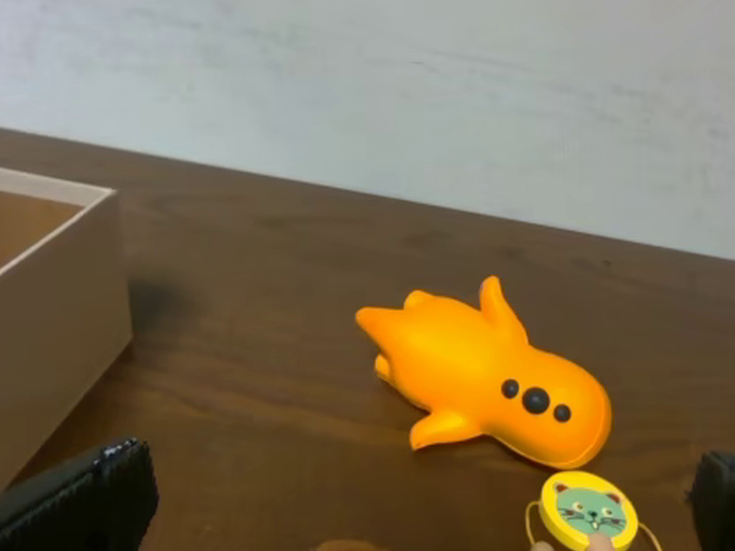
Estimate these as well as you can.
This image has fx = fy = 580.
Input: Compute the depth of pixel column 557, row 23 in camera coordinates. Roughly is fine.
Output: 20 inches
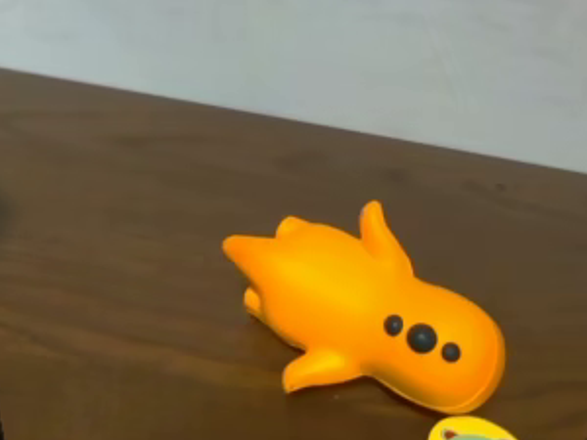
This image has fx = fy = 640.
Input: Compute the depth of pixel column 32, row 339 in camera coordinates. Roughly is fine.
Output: 13 inches
